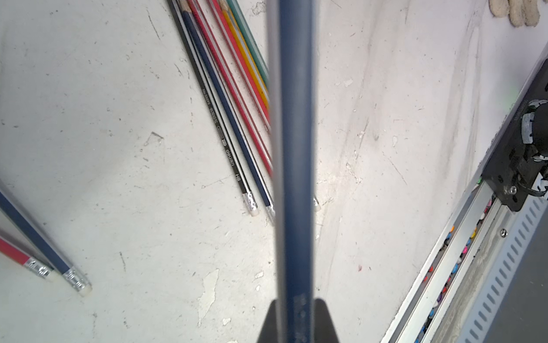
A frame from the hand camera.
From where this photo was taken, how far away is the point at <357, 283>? 0.278 m.
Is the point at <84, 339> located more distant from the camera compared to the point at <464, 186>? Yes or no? No.
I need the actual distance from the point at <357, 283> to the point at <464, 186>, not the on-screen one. 0.166 m.
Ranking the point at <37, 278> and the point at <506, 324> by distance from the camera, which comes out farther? The point at <506, 324>.
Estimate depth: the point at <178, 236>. 0.228 m.
